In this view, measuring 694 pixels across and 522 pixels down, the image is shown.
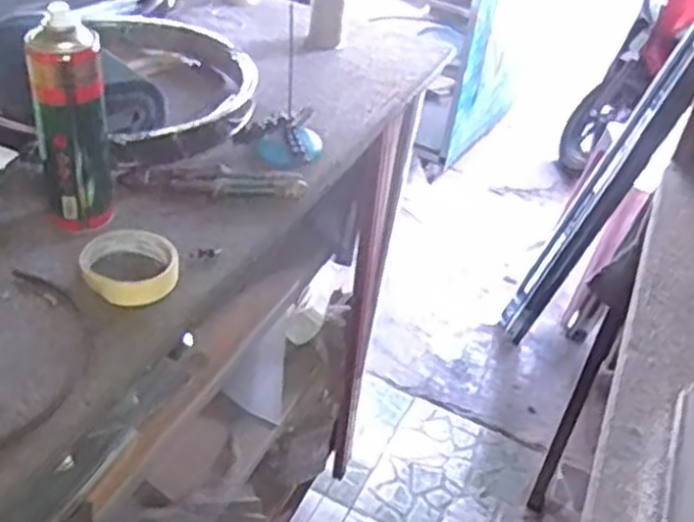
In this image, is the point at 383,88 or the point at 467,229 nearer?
the point at 383,88

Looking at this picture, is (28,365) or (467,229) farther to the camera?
(467,229)

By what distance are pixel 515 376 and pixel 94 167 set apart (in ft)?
5.379

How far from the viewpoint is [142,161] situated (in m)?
0.875

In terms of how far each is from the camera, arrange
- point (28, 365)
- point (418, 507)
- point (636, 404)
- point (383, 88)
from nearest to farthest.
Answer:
point (28, 365), point (636, 404), point (383, 88), point (418, 507)

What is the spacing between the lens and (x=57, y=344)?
65.3 cm

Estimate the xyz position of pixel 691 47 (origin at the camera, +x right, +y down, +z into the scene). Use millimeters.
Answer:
(666, -413, 1501)

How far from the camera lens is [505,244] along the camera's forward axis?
2.784 m

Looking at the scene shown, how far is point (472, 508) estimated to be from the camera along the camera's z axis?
5.980 ft

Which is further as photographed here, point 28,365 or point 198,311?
point 198,311

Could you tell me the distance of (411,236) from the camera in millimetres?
2630

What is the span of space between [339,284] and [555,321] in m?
1.028

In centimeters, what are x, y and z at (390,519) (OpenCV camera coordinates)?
(10.0, 59.6, 178.3)

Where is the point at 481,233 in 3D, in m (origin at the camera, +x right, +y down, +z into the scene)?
(0.488, -0.102, 2.800)

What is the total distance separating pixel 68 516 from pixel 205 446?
39.8 cm

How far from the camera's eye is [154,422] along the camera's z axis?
35.57 inches

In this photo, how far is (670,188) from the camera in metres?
1.182

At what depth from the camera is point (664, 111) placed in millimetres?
1592

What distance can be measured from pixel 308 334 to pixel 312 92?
20.56 inches

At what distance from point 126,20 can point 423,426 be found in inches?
50.13

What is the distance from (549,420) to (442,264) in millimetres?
694

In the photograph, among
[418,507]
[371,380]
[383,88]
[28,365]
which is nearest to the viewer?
[28,365]

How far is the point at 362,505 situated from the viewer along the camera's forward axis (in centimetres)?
178.6
